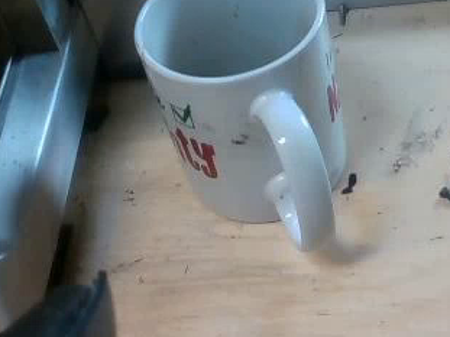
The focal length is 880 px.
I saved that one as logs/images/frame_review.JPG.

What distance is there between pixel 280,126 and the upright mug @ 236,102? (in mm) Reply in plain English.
Around 23 mm.
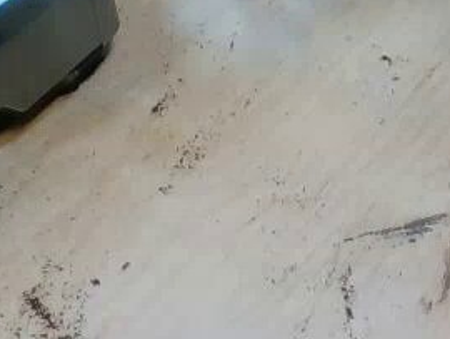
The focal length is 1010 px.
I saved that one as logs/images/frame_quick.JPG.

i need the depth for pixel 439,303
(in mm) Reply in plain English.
Estimated at 386 mm.
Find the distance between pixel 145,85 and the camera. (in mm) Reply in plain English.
Looks like 448 mm.
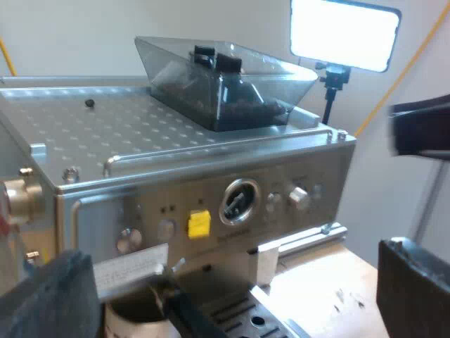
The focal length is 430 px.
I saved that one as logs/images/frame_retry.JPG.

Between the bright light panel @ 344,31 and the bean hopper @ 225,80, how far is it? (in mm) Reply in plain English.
~726 mm
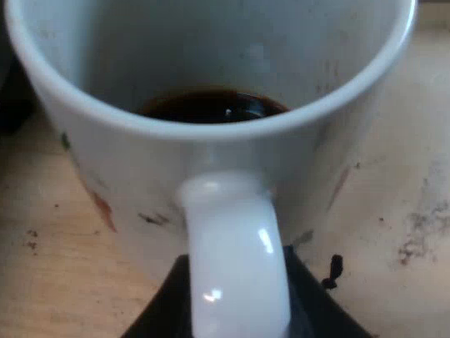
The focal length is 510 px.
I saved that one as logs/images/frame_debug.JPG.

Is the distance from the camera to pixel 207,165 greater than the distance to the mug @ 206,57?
No.
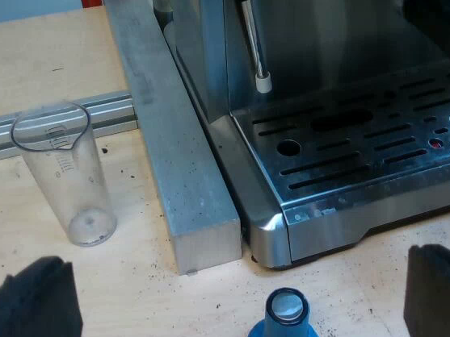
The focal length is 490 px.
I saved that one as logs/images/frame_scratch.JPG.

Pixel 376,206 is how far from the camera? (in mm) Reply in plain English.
Roughly 353 mm from the viewpoint.
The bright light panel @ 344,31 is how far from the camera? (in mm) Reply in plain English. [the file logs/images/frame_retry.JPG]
I'd estimate 1015 mm.
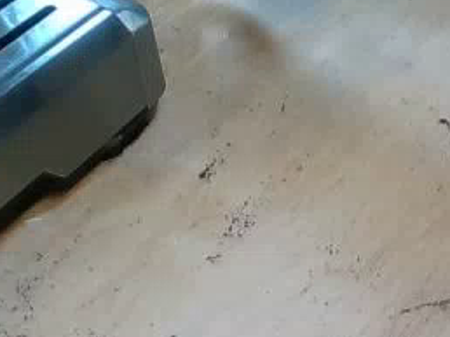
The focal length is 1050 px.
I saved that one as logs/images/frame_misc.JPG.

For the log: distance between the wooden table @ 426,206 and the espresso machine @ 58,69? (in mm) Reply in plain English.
About 162 mm apart.
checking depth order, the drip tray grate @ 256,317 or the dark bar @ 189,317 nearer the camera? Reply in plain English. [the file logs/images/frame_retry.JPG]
That would be the dark bar.
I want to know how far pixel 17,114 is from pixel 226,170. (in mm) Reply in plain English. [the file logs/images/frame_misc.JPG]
Approximately 100 mm.
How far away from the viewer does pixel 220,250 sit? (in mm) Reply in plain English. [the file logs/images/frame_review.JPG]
Pixel 220,250 sits about 422 mm away.
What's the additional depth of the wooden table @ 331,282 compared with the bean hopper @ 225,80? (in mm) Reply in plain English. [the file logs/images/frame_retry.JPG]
Roughly 357 mm.
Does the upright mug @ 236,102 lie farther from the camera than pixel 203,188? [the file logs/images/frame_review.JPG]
No.
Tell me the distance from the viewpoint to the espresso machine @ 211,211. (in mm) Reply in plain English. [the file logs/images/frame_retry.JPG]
It's roughly 349 mm from the lens.
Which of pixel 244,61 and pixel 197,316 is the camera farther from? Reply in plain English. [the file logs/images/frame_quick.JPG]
pixel 244,61
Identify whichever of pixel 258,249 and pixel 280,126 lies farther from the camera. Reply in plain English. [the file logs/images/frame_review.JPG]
Probably pixel 258,249.
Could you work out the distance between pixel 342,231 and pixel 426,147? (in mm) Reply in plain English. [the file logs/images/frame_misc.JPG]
It's about 72 mm.
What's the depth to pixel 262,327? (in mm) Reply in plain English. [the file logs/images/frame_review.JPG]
Its depth is about 389 mm.
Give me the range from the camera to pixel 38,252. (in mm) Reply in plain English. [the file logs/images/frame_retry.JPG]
I'd estimate 316 mm.
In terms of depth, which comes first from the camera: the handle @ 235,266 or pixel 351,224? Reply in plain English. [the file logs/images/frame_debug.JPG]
The handle @ 235,266 is nearer.
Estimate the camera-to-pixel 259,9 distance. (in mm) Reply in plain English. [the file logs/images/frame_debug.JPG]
Close to 156 mm.
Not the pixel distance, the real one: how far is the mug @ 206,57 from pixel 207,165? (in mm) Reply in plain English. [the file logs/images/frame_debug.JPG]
~89 mm
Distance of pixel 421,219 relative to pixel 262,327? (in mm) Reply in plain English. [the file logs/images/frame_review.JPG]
Around 90 mm.
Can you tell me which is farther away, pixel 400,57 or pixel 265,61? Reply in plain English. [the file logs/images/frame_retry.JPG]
The more distant is pixel 400,57.
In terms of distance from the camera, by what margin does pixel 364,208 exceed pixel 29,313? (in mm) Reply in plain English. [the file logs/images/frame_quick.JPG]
It's 59 mm farther away.
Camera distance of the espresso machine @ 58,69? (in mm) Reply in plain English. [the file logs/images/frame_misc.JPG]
394 mm or so.
